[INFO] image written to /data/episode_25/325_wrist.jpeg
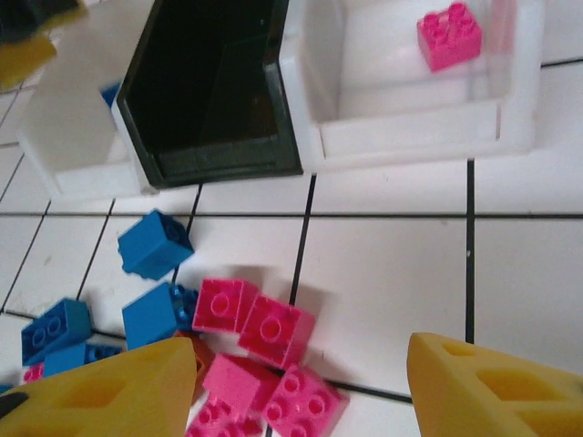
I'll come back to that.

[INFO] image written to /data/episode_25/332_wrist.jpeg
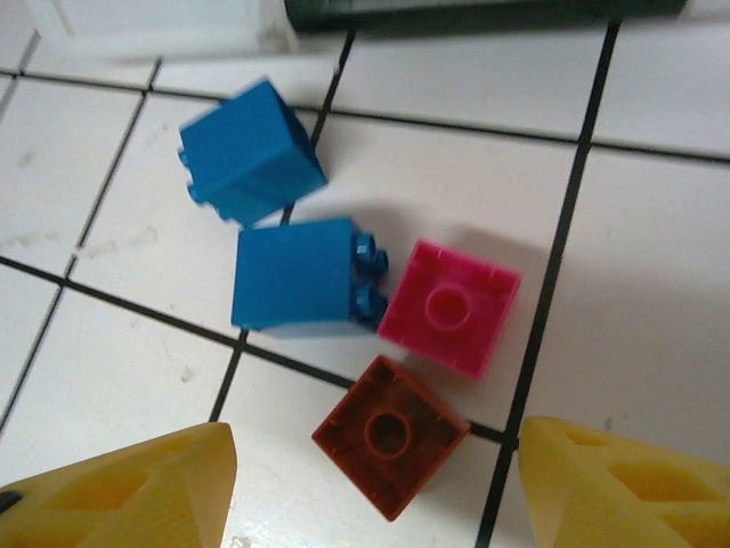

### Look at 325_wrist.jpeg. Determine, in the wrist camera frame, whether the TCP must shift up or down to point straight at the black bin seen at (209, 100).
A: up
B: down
A: up

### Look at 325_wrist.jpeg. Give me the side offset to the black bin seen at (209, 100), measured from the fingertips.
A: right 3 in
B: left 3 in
B: left 3 in

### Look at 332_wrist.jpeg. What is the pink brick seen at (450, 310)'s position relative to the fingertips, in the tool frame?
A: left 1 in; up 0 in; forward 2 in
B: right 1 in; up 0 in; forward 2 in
B: right 1 in; up 0 in; forward 2 in

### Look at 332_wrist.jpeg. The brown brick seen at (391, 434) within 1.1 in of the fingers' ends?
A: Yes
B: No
B: No

